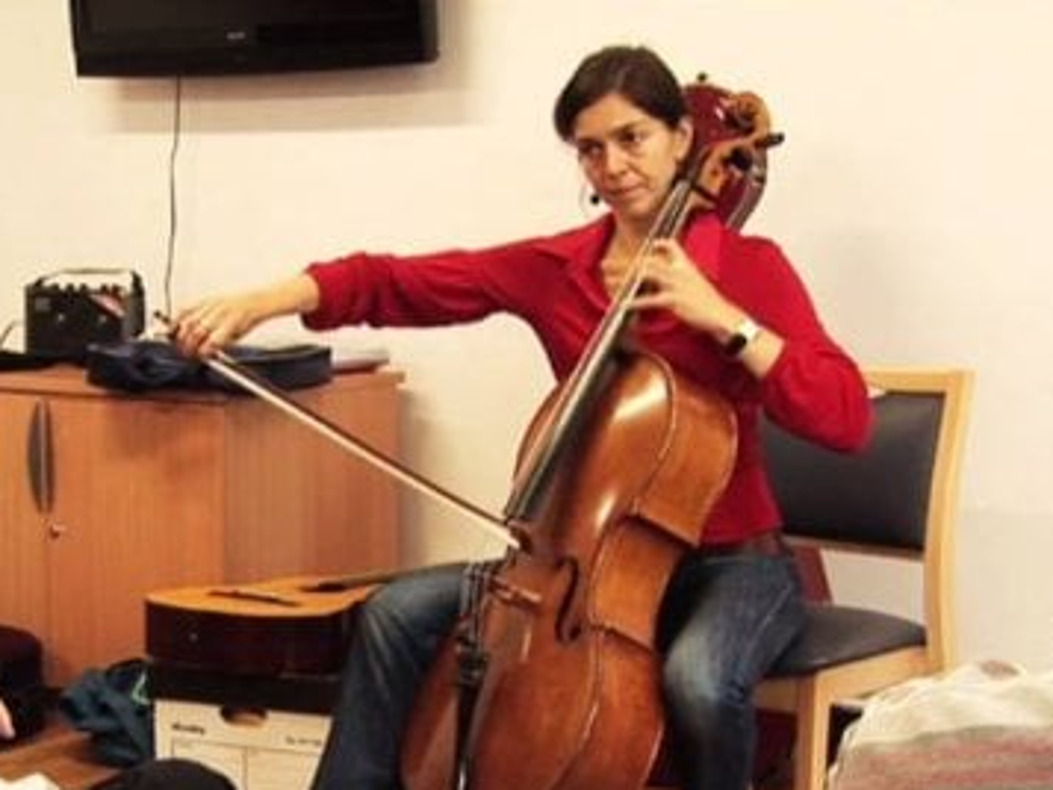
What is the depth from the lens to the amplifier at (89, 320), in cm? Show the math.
Opposite edges: (22, 314), (148, 314)
Physical size parallel to the image plane ≈ 25.1 cm
Size in the image = 148 - 22 = 126 px
Focal length ≈ 1970 px
Distance = focal length * physical size / size in the image = 1970 * 25.1 / 126 = 392.4 cm
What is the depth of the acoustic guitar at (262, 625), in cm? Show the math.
Opposite edges: (144, 602), (368, 598)
Physical size parallel to the image plane ≈ 36.0 cm
Size in the image = sqrt((368 - 144)^2 + (602 - 598)^2) = 224 px
Distance = focal length * physical size / size in the image = 1970 * 36.0 / 224 = 316.6 cm
